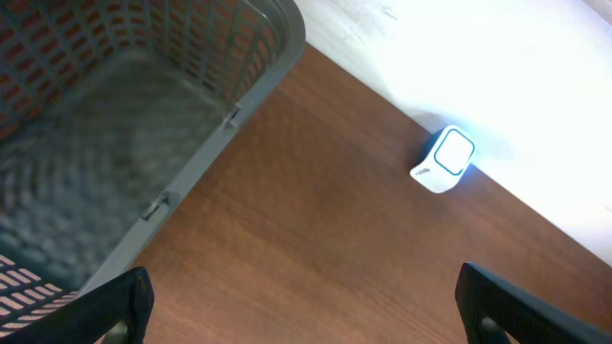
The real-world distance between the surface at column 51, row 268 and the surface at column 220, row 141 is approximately 12.7in.
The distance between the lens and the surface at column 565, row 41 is 18.5in.
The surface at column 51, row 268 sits 16.0in from the camera.
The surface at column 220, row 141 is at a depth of 11.5in.
